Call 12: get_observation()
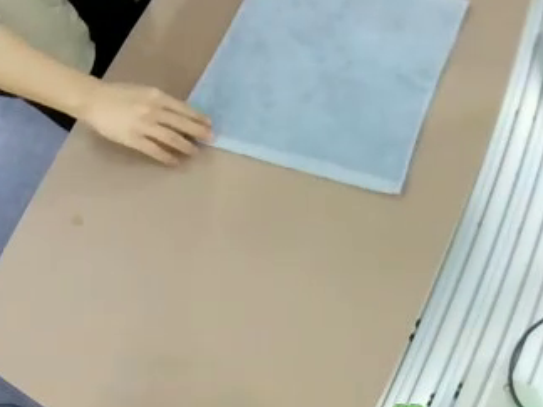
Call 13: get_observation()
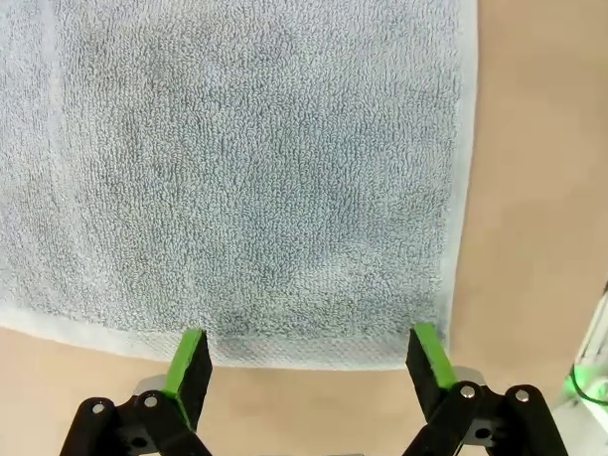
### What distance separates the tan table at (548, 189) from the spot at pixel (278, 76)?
Going straight from the tan table at (548, 189) to the spot at pixel (278, 76) covers 117 millimetres.

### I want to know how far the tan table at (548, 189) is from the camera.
From the lens, the tan table at (548, 189) is about 126 millimetres away.

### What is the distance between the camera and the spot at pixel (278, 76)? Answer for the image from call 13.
The spot at pixel (278, 76) has a depth from the camera of 120 millimetres.

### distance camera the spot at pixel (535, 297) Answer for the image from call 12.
The depth of the spot at pixel (535, 297) is 810 millimetres.

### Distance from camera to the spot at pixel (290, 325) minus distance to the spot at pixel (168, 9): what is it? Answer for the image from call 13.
Measured from the camera, the spot at pixel (290, 325) sits behind the spot at pixel (168, 9) by 42 millimetres.

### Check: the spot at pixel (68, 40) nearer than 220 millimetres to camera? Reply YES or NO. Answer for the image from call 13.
YES

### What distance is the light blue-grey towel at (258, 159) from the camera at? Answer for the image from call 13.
The camera sees the light blue-grey towel at (258, 159) at a depth of 130 millimetres.

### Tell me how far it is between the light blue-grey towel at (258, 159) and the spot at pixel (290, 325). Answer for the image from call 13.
From the light blue-grey towel at (258, 159) to the spot at pixel (290, 325) it is 72 millimetres.

